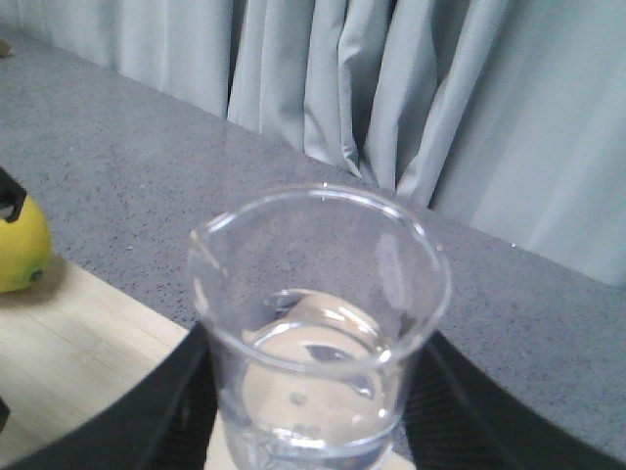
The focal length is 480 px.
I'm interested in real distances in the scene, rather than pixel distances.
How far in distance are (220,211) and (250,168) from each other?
0.318 ft

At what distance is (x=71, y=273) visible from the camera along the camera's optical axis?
32.2 centimetres

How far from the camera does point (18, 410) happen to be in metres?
0.242

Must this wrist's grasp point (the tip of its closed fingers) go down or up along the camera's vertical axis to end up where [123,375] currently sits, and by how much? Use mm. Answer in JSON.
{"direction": "down", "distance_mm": 53}

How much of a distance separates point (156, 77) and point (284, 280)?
60.2cm

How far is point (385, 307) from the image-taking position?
152mm

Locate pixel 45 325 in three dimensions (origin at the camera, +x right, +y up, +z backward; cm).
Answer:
(-15.9, -5.9, -28.4)

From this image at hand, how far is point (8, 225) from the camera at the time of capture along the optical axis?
269 millimetres

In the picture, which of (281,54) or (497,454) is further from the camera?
(281,54)

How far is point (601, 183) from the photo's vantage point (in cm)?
45.8

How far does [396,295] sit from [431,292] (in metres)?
0.017

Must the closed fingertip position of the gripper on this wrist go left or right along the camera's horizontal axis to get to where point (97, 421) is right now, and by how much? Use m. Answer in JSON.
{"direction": "left", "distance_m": 0.034}

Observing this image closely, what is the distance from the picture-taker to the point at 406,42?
0.464m

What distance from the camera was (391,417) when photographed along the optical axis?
4.44 inches

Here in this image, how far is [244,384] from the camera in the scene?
96 millimetres

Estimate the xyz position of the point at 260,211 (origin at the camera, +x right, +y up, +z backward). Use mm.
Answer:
(-13, 3, -110)

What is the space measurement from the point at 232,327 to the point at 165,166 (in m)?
0.399

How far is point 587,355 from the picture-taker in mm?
395

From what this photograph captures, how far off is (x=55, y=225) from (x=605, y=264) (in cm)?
51.6

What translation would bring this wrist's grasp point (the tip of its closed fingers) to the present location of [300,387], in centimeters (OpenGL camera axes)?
(-0.4, 0.0, 2.5)

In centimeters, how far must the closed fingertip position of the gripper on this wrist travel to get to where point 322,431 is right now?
1.9

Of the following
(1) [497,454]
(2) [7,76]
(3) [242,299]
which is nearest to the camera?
(1) [497,454]

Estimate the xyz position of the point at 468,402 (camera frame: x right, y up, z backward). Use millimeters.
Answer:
(25, -29, -78)

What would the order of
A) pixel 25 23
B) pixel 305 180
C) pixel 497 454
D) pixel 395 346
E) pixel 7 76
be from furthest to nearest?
pixel 25 23 → pixel 7 76 → pixel 305 180 → pixel 395 346 → pixel 497 454

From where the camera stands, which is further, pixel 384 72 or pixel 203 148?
pixel 203 148

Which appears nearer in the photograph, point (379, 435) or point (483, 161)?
point (379, 435)

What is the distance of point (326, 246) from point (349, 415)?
45 millimetres
